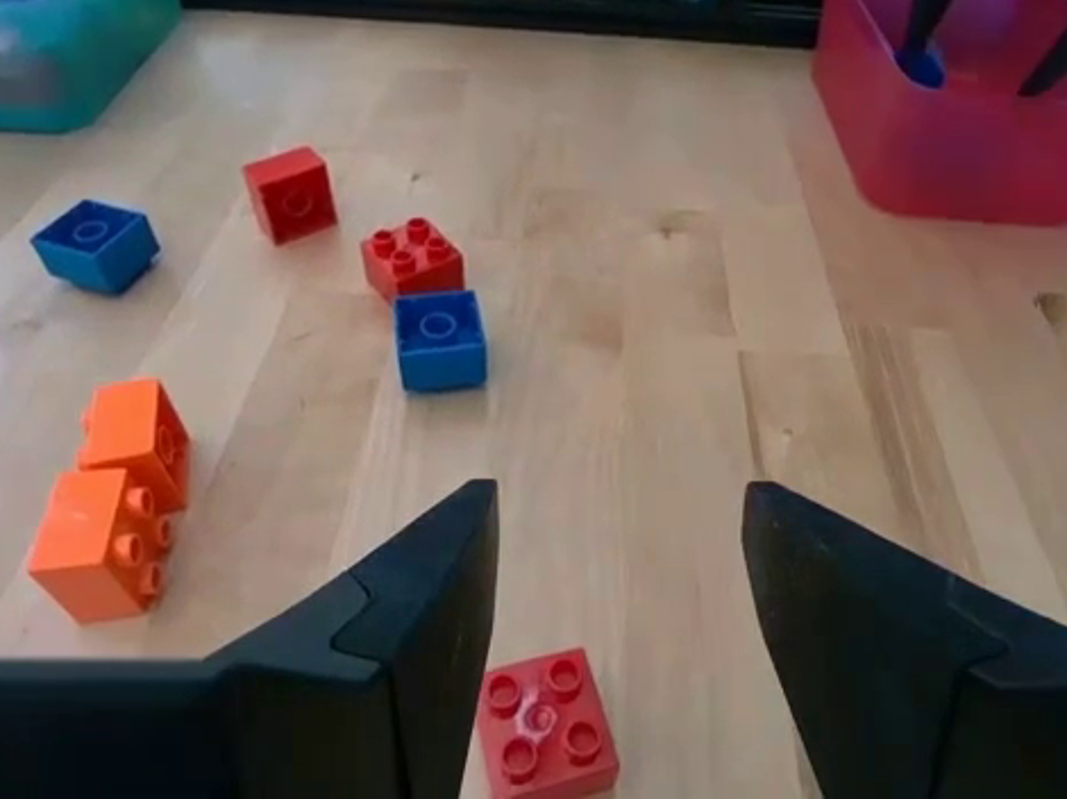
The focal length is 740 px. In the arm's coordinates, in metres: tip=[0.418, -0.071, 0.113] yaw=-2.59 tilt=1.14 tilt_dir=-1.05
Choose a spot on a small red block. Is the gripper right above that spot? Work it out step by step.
Small red block: pixel (548, 720)
Spot straight below the gripper: (571, 755)
Error right in the image ~ -0.006 m
Error up in the image ~ 0.009 m
Image right, in the arm's axes = (cos(yaw), sin(yaw)) = (cos(-2.59), sin(-2.59)) = (-0.852, -0.524)
Image up, in the arm's axes = (-sin(yaw), cos(yaw)) = (0.524, -0.852)
Move = error right * image right + error up * image up = -0.006 * (-0.852, -0.524) + 0.009 * (0.524, -0.852) = (0.010, -0.005) m
New position = tip + move = (0.418, -0.071) + (0.010, -0.005) = (0.428, -0.076) m
Length of the move = sqrt(0.010**2 + (-0.005)**2) = 0.011 m
Lined up (within 0.02 m)? 0.011 < 0.02, so yes
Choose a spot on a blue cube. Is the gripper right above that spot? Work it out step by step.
Blue cube: pixel (439, 339)
Spot straight below the gripper: (571, 755)
Error right in the image ~ -0.047 m
Error up in the image ~ 0.142 m
Image right, in the arm's axes = (cos(yaw), sin(yaw)) = (cos(-2.59), sin(-2.59)) = (-0.852, -0.524)
Image up, in the arm's axes = (-sin(yaw), cos(yaw)) = (0.524, -0.852)
Move = error right * image right + error up * image up = -0.047 * (-0.852, -0.524) + 0.142 * (0.524, -0.852) = (0.114, -0.096) m
New position = tip + move = (0.418, -0.071) + (0.114, -0.096) = (0.532, -0.167) m
Length of the move = sqrt(0.114**2 + (-0.096)**2) = 0.149 m
Lined up (within 0.02 m)? 0.149 >= 0.02, so no
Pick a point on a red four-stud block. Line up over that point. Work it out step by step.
Red four-stud block: pixel (412, 257)
Spot straight below the gripper: (571, 755)
Error right in the image ~ -0.063 m
Error up in the image ~ 0.186 m
Image right, in the arm's axes = (cos(yaw), sin(yaw)) = (cos(-2.59), sin(-2.59)) = (-0.852, -0.524)
Image up, in the arm's axes = (-sin(yaw), cos(yaw)) = (0.524, -0.852)
Move = error right * image right + error up * image up = -0.063 * (-0.852, -0.524) + 0.186 * (0.524, -0.852) = (0.151, -0.125) m
New position = tip + move = (0.418, -0.071) + (0.151, -0.125) = (0.569, -0.196) m
Length of the move = sqrt(0.151**2 + (-0.125)**2) = 0.196 m
Lined up before the move (within 0.02 m)? 0.196 >= 0.02, so no
